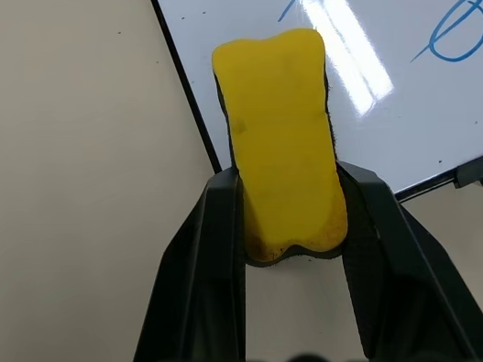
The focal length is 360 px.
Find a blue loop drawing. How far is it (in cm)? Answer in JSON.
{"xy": [475, 4], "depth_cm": 17.8}
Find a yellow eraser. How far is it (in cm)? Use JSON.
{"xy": [271, 82], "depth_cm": 10.0}
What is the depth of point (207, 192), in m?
0.082
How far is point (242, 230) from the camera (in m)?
0.079
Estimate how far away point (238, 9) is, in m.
0.218
